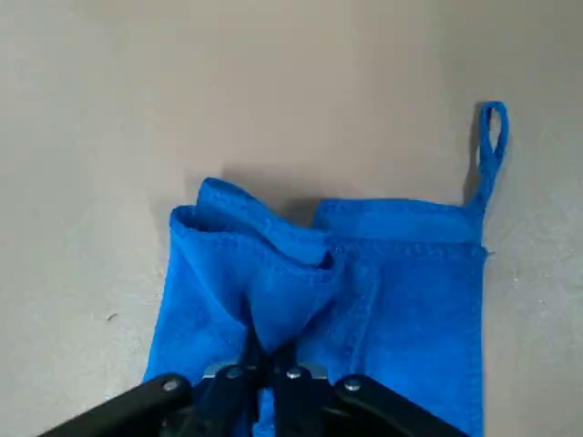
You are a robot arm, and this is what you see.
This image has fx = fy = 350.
Operator: how much further back is the spot at pixel (23, 168) compared to the small bright blue folded dishcloth at pixel (328, 309)
I need it in cm.
Robot: about 2.3 cm
Operator: How far is the small bright blue folded dishcloth at pixel (328, 309) from the spot at pixel (115, 69) (cm)?
Robot: about 14.8 cm
Operator: What's the depth to the spot at pixel (116, 74) (cm)?
Robot: about 16.5 cm
Operator: What is the distance between the camera and the spot at pixel (451, 363) (cm)?
Robot: about 15.5 cm
Operator: Could you work out the distance between the spot at pixel (23, 168) and the spot at pixel (116, 74) (cm)?
Robot: about 6.6 cm
Operator: Distance of the spot at pixel (227, 121) relative to the spot at pixel (451, 363) (cm)?
Robot: about 14.8 cm
